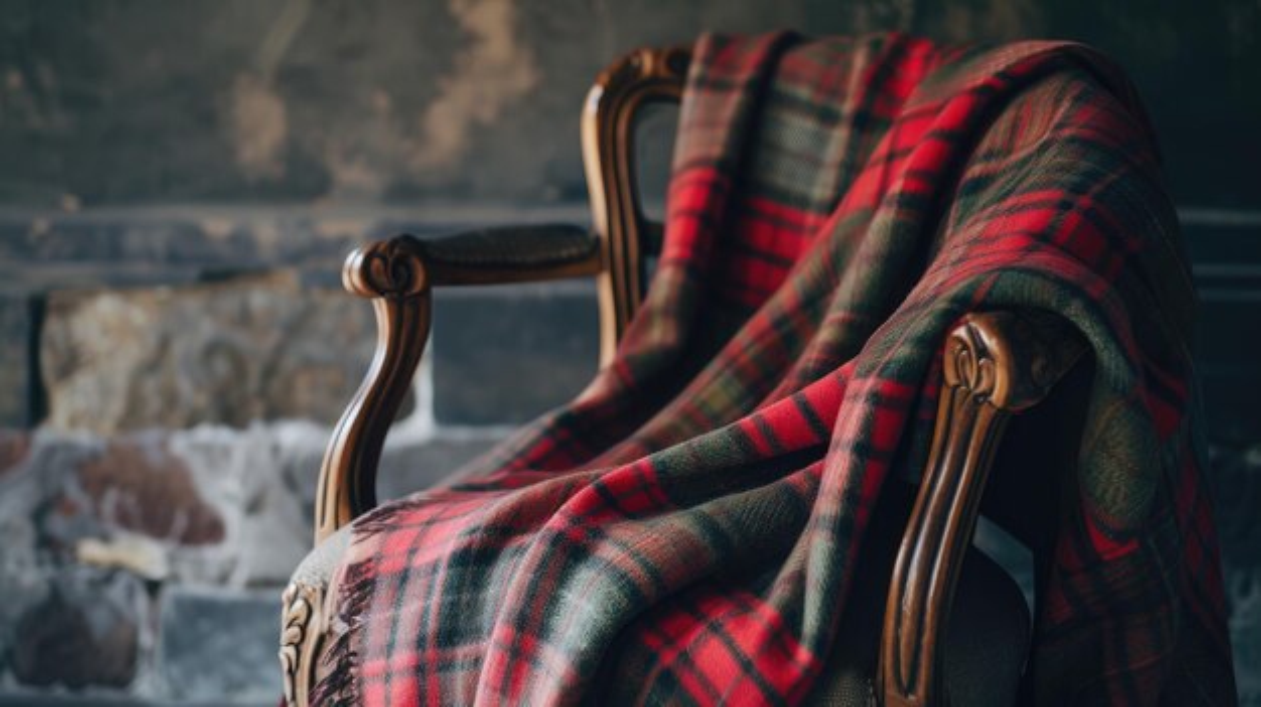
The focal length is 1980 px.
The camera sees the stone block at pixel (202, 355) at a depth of 8.4 ft.
